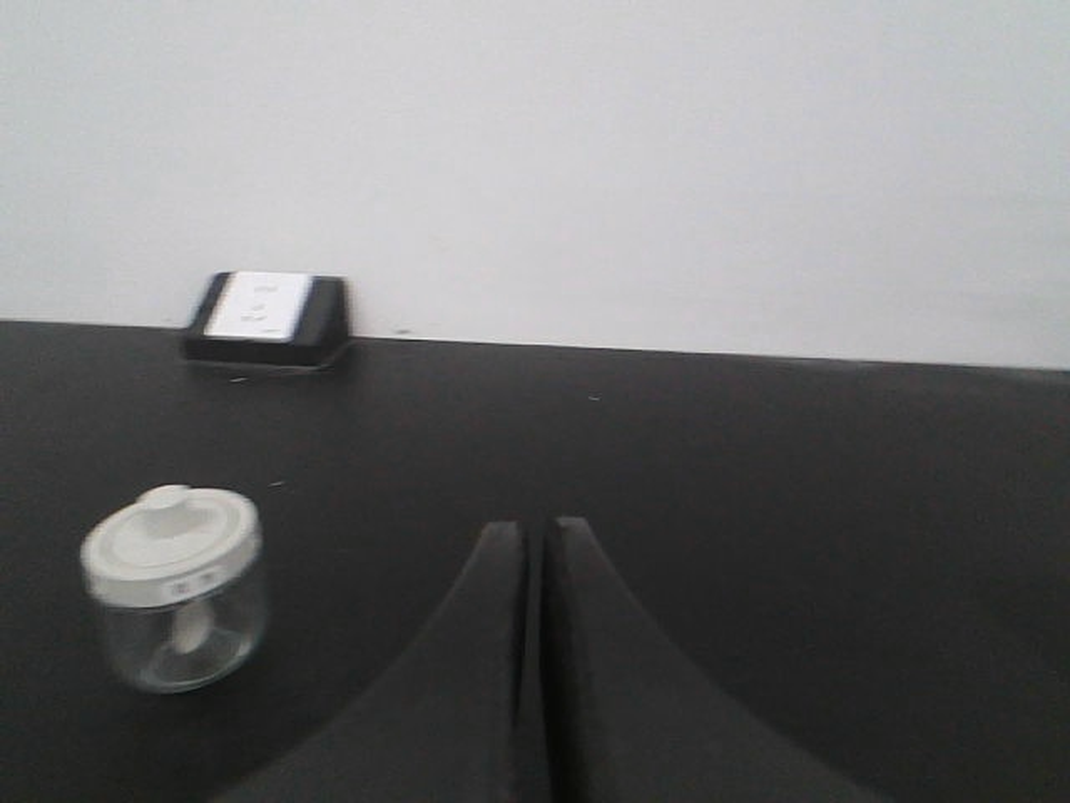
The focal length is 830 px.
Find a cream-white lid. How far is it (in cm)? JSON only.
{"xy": [179, 542], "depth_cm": 41.3}
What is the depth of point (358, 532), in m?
0.561
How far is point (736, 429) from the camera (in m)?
0.700
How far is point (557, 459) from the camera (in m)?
0.653
